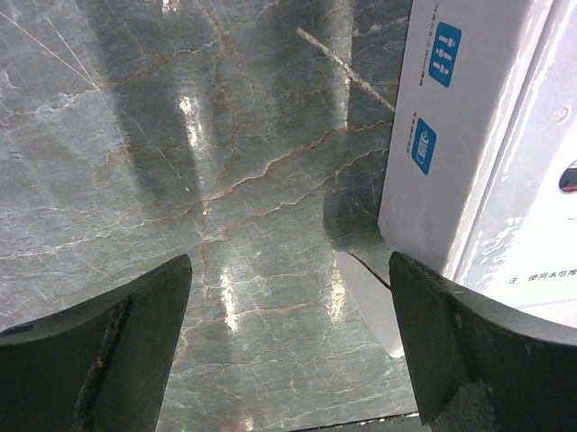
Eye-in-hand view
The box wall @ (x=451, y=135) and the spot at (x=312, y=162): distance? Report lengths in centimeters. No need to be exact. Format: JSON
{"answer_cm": 6}
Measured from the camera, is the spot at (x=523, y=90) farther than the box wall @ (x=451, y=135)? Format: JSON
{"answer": false}
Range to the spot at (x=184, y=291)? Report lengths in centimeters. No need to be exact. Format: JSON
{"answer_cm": 14}
